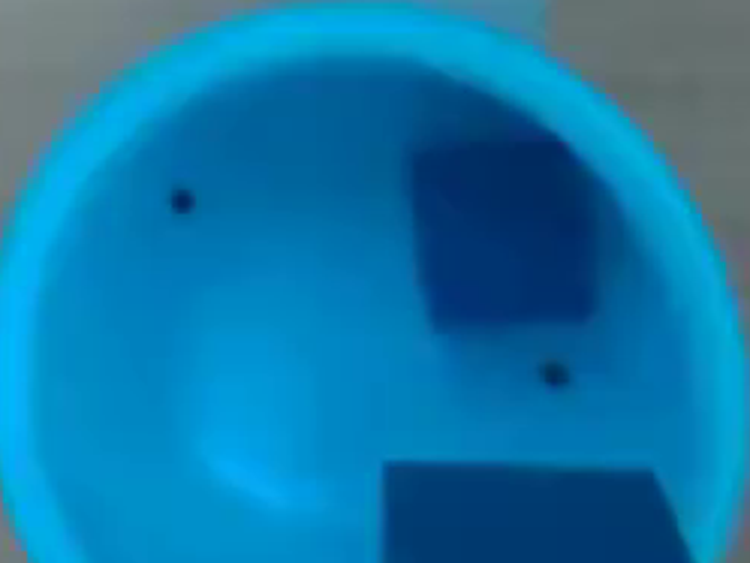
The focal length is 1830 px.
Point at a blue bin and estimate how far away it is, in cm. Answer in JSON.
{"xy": [242, 305], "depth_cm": 31.3}
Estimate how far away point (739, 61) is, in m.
0.30
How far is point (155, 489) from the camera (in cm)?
29.0
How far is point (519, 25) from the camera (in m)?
0.30
